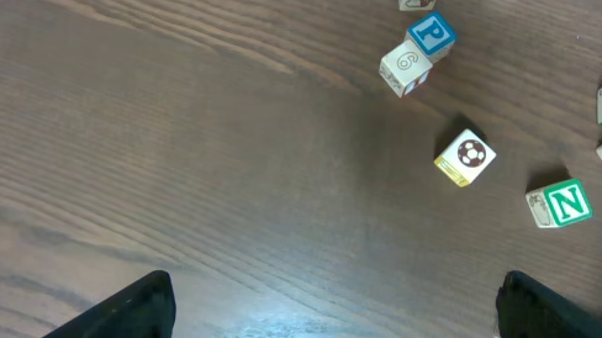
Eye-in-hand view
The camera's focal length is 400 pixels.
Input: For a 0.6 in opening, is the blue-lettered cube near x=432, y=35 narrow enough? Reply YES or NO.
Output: NO
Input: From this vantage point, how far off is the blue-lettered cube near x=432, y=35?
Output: 12.7 in
